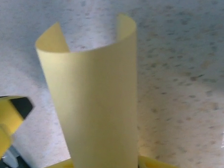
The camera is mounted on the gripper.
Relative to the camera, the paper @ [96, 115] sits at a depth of 4.8 centimeters.
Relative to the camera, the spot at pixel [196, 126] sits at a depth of 12.8 centimeters.
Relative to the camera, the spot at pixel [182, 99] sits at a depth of 12.9 centimeters.
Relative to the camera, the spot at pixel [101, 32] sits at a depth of 16.6 centimeters.
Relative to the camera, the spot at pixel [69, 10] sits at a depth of 18.7 centimeters.
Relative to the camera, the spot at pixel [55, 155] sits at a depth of 31.5 centimeters.
